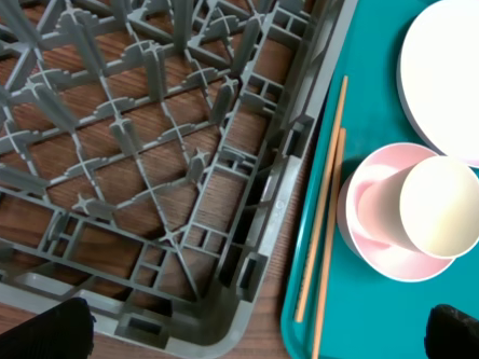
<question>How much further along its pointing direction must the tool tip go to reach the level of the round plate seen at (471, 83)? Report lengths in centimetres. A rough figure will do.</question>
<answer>Roughly 33 centimeters.</answer>
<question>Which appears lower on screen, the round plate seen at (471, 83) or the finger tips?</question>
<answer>The finger tips are lower in the camera image.</answer>
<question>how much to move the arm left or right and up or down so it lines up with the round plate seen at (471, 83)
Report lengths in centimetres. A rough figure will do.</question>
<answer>About 23 centimeters to the right and 1 centimeter up.</answer>
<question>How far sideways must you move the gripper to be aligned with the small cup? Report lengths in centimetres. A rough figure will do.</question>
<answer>My estimate is 12 centimeters to the right.</answer>
